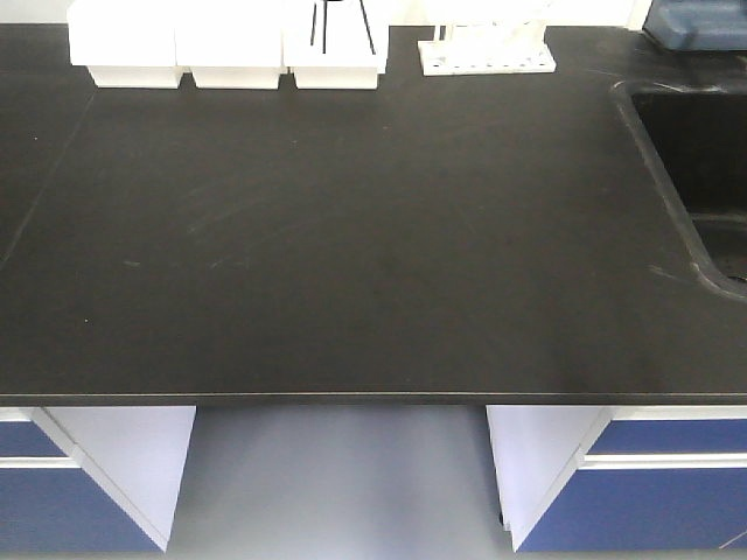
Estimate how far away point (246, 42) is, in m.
0.968
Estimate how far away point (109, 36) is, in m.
0.953
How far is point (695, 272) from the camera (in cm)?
67.6
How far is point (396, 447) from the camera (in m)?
1.345
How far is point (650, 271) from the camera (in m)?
0.680
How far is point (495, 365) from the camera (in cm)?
59.4
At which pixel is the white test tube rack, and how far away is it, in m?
(473, 37), 0.941 m
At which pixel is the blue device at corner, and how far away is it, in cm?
(675, 25), 97.1 cm
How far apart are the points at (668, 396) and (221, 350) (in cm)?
46.1
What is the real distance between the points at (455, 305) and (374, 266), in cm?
11.1
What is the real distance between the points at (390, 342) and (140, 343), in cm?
26.9
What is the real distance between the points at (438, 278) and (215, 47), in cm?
63.8
